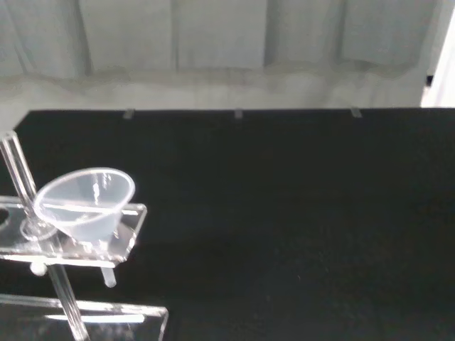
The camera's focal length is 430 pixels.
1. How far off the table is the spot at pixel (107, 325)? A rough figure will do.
0in.
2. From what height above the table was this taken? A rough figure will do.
18in.
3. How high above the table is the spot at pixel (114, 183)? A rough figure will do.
8in.
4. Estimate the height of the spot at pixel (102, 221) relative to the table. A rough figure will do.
8in.
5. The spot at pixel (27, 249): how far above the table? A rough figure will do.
7in.
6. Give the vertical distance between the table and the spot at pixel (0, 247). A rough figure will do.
7in.
